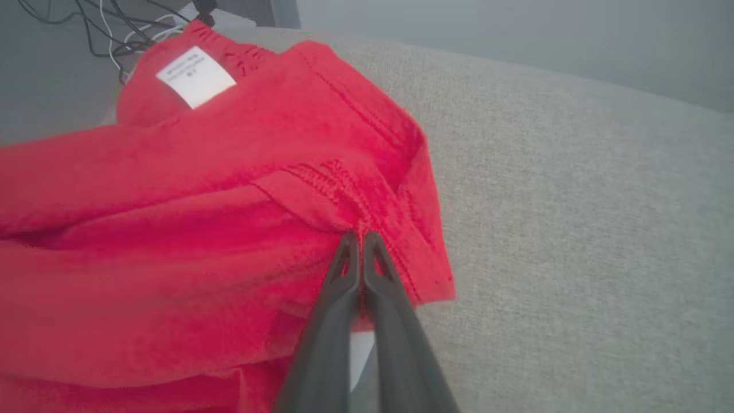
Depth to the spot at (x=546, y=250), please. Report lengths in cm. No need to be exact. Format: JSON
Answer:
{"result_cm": 15}
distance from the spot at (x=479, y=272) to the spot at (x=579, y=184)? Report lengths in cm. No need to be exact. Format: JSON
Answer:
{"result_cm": 10}
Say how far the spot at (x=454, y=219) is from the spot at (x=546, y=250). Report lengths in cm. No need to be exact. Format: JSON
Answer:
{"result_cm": 5}
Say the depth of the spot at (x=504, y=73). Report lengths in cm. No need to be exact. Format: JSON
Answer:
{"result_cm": 22}
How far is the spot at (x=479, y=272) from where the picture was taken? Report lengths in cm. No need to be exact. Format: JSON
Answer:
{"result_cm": 15}
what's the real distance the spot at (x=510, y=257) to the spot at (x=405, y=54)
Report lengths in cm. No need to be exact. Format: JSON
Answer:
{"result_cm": 17}
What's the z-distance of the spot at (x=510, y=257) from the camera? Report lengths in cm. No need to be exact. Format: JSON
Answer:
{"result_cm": 15}
